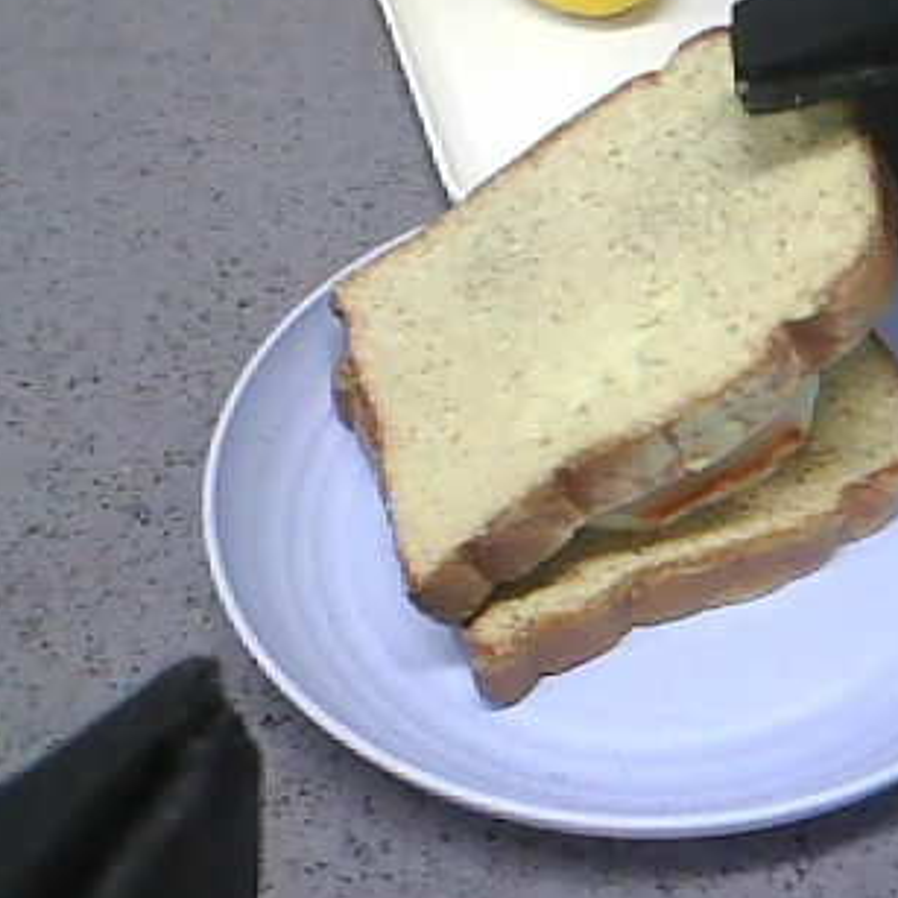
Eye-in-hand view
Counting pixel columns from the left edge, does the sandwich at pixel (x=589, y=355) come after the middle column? Yes
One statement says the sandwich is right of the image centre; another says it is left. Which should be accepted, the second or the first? The first
